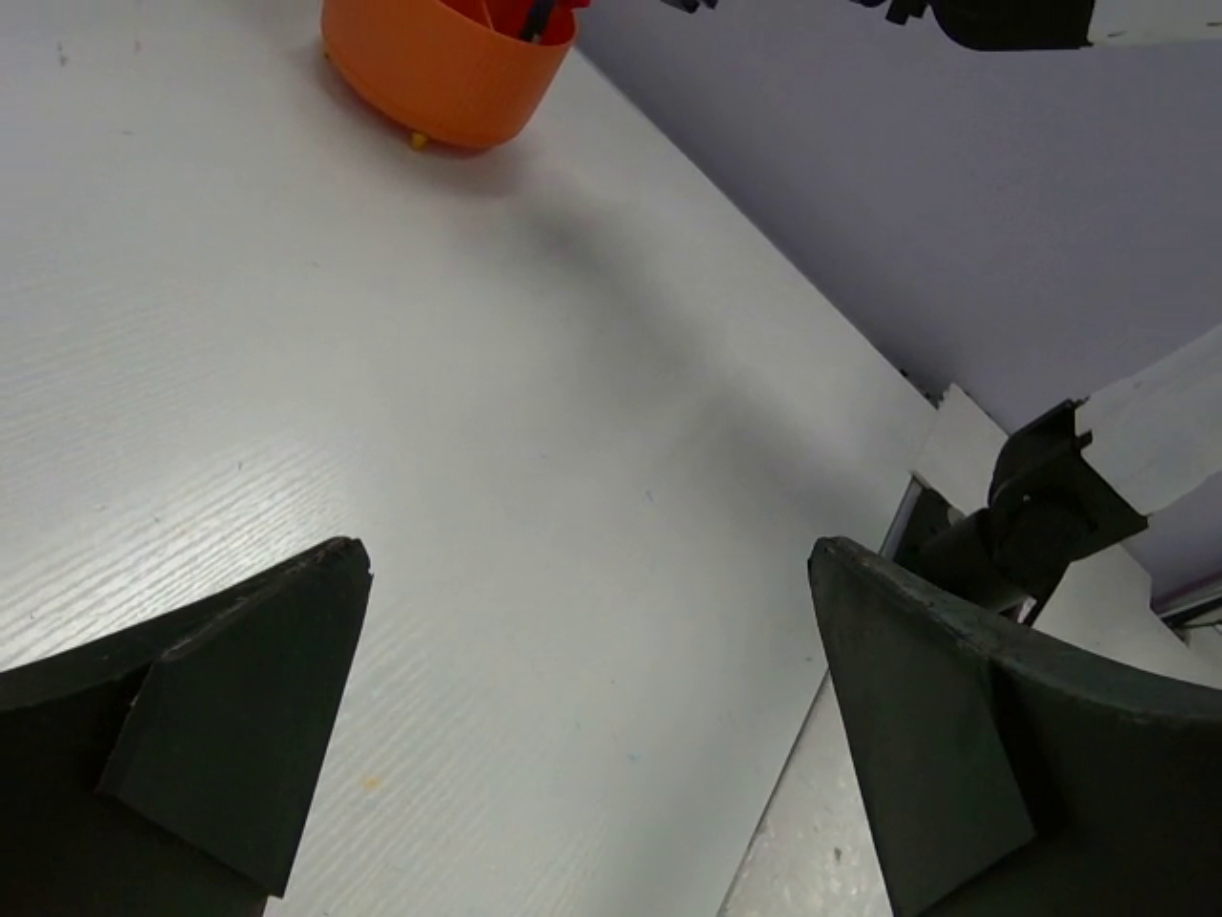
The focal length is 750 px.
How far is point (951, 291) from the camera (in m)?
0.70
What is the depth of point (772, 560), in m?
0.45
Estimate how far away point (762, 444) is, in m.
0.51
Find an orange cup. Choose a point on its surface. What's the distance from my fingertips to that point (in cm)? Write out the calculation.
Where the fingertips would meet: pixel (587, 551), depth ≈ 14.9 cm
Orange cup: pixel (440, 65), depth ≈ 43.7 cm
Forward = object depth - fingertip depth = 43.7 - 14.9 = 28.8 cm
Right of the fingertips ≈ -9.8 cm
Down from the fingertips ≈ -25.4 cm
Total distance = √(forward² + right² + down²) = √(28.8² + (-9.8)² + (-25.4)²) = 39.6 cm
